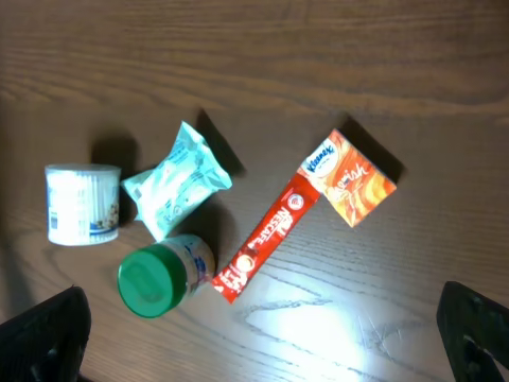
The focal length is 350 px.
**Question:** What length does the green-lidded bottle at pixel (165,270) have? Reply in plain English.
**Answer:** I'd say 9.7 cm.

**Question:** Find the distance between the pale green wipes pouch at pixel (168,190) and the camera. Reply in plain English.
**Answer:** Around 36.6 cm.

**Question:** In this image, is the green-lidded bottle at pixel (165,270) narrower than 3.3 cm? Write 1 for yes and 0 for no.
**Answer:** 0

